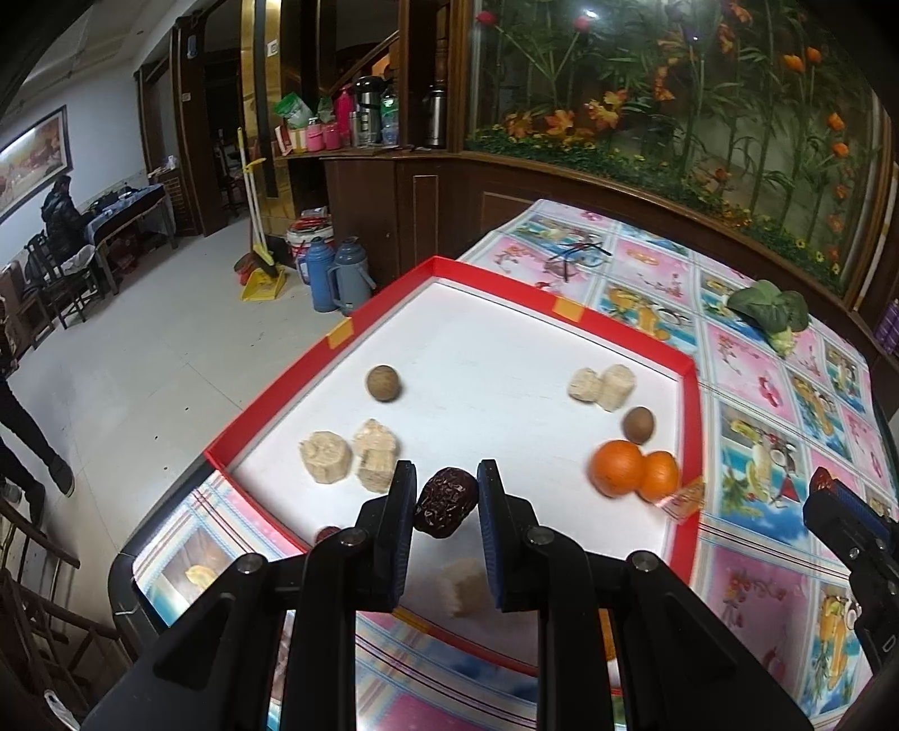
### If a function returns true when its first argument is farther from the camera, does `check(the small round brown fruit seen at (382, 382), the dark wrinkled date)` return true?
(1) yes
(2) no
(1)

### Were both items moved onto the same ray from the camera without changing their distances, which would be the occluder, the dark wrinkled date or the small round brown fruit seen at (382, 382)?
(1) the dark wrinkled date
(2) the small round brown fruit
(1)

